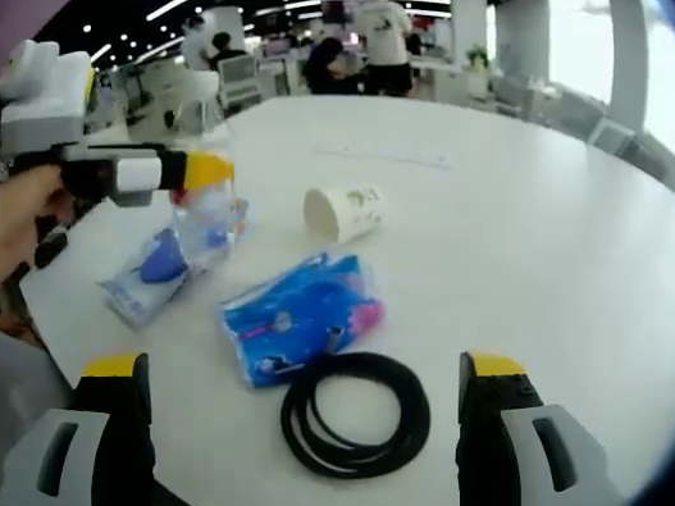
Prompt: Compared with panning right, does panning the camera left carry less or more chance of the bottle at pixel x=204, y=205 blocking the middle of the view?
[A] less [B] more
Response: [B]

Prompt: To push the bottle at pixel x=204, y=205 off the farther of the photo's left and right edges, which side of it do I poke, right or left?
[A] right [B] left
Response: [B]

Prompt: Would shifting the paper cup to the right, in the camera's view, reduce its clearance from the blue pouch?
[A] yes [B] no
Response: [B]

Prompt: If the picture were mirrored top-to-bottom, would the paper cup then sit nearer the bottom edge than the blue packet at pixel x=302, y=314?
[A] no [B] yes
Response: [B]

Prompt: If the photo were cut along a vertical line running between the paper cup and the blue pouch, which piece would hold the paper cup, the left or right one?
[A] left [B] right
Response: [B]

